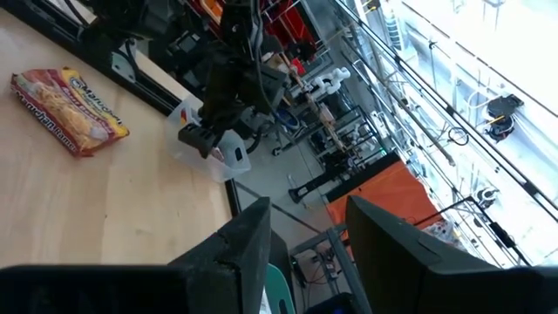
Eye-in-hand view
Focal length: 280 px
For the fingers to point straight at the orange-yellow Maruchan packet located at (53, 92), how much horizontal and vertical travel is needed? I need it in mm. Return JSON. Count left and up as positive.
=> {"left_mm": 306, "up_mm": 9}
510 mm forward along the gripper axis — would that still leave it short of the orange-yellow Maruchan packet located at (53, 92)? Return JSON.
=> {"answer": false}
